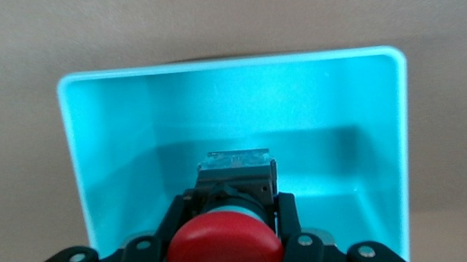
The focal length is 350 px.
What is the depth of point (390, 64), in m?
0.199
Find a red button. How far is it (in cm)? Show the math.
Location: (224, 253)
Endpoints: (168, 252), (282, 252)
Size in pixels = 282 - 168 = 114 px
Real size ~ 3.9 cm
Depth = focal length * real size / size in pixels = 350 * 3.9 / 114 = 12.0 cm
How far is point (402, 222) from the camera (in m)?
0.182
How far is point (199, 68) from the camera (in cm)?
17.9
